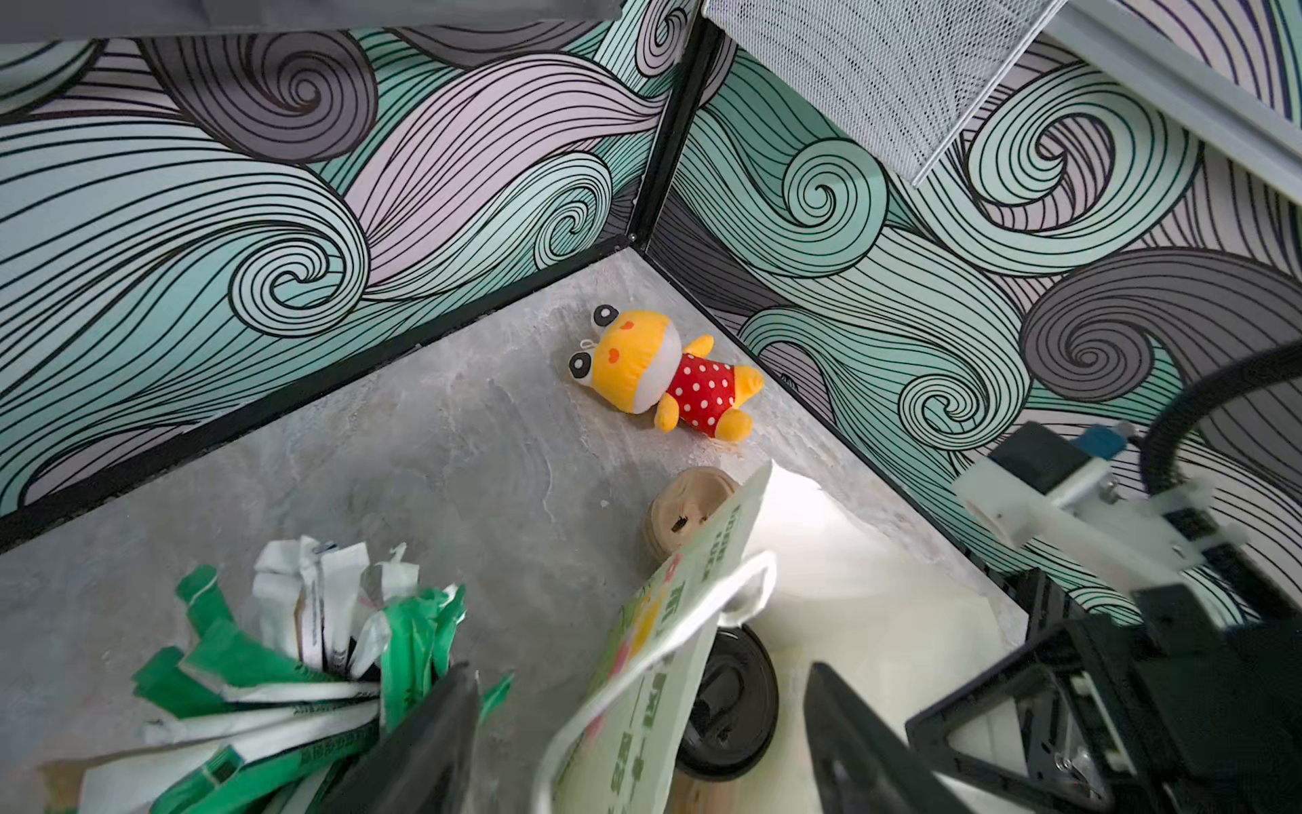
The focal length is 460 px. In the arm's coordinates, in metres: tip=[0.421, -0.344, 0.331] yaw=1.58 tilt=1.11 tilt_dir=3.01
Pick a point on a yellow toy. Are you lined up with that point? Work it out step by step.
Yellow toy: pixel (662, 374)
Spot straight below the gripper: (523, 749)
Error right in the image ≈ 0.099 m
Error up in the image ≈ 0.313 m
Image right, in the arm's axes = (cos(yaw), sin(yaw)) = (cos(1.58), sin(1.58)) = (-0.009, 1.000)
Image up, in the arm's axes = (-sin(yaw), cos(yaw)) = (-1.000, -0.009)
Move = error right · image right + error up · image up = 0.099 · (-0.009, 1.000) + 0.313 · (-1.000, -0.009) = (-0.314, 0.096) m
Target = tip + move = (0.421, -0.344) + (-0.314, 0.096) = (0.107, -0.248) m
Distance to move = √((-0.314)² + 0.096²) = 0.328 m
Lined up (within 0.02 m)? 0.328 ≥ 0.02, so no
